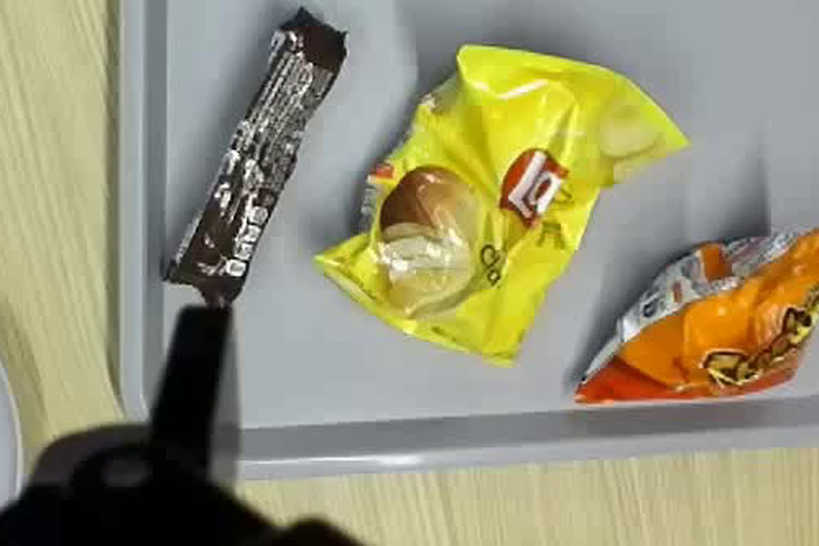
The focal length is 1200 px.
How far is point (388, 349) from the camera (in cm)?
57.8
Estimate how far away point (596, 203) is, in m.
0.575
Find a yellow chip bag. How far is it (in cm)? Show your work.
Pixel: (540, 127)
Edge pixels: (391, 325), (596, 66)
Apparent size = sqrt((596 - 391)^2 + (325 - 66)^2) = 330 px
True size ≈ 14.4 cm
Depth = focal length * true size / apparent size = 1200 * 14.4 / 330 = 52.4 cm
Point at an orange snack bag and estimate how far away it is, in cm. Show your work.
Pixel: (714, 328)
Edge pixels: (700, 247), (718, 395)
Apparent size = sqrt((718 - 700)^2 + (395 - 247)^2) = 149 px
True size ≈ 7.2 cm
Depth = focal length * true size / apparent size = 1200 * 7.2 / 149 = 58.0 cm
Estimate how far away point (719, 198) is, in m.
0.588
